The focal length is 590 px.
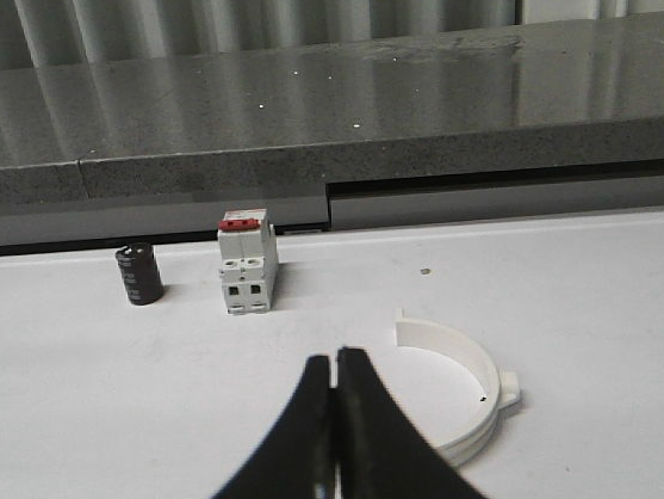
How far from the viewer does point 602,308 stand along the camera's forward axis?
44.1 centimetres

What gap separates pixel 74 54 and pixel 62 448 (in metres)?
0.915

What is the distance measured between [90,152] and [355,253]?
27.9cm

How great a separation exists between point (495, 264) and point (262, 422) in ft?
0.821

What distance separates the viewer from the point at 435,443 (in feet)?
1.044

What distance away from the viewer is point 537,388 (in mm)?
374

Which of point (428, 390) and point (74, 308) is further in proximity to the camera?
point (74, 308)

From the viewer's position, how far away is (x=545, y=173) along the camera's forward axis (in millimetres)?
578

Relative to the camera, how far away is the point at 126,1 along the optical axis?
1.024 meters

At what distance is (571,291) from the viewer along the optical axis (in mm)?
463

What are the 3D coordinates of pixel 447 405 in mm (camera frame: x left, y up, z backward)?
(-72, -97, -368)

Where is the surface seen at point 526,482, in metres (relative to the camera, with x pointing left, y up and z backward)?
(-0.102, -0.122, -0.314)

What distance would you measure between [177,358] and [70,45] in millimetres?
861

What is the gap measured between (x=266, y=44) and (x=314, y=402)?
1.054 meters

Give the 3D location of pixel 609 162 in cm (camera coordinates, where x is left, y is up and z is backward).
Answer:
(-26.9, 8.4, -57.1)

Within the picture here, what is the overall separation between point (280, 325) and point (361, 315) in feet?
0.210

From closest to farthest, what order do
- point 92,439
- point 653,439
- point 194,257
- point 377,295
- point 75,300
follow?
point 653,439
point 92,439
point 377,295
point 75,300
point 194,257

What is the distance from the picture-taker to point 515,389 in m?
0.355

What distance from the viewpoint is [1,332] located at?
0.492 meters

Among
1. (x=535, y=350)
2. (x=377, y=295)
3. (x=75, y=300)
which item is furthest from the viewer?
(x=75, y=300)

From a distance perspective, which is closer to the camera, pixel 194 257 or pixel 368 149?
pixel 368 149

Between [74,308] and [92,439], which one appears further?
[74,308]

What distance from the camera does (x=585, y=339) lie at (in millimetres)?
412
